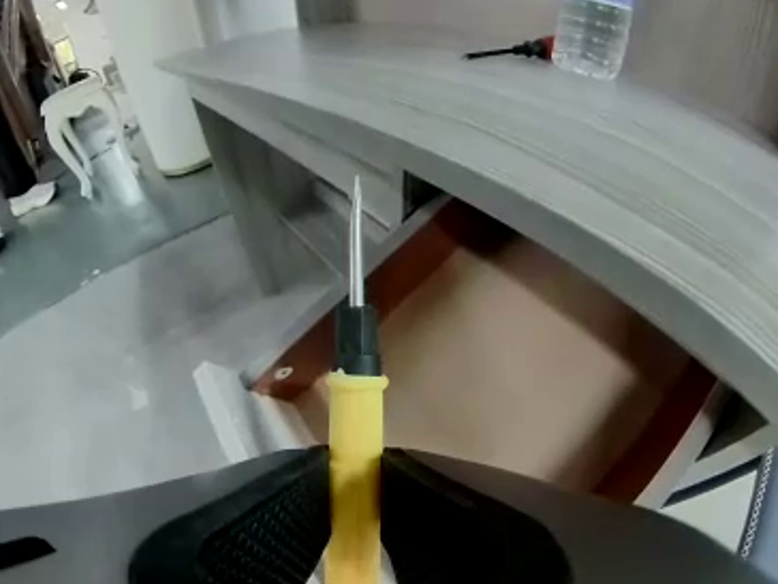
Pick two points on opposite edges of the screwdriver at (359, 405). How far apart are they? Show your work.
Physical size: about 1.7 cm
Edge pixels: (329, 405), (381, 405)
Size in pixels = 381 - 329 = 52 px
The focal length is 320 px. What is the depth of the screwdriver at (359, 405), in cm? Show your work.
Depth = focal length * physical size / size in pixels = 320 * 1.7 / 52 = 10.5 cm
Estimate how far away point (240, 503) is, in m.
0.066
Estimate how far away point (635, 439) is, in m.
0.145
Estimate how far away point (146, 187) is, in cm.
101.5
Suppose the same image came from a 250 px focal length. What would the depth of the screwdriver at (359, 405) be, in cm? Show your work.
Depth = focal length * physical size / size in pixels = 250 * 1.7 / 52 = 8.2 cm
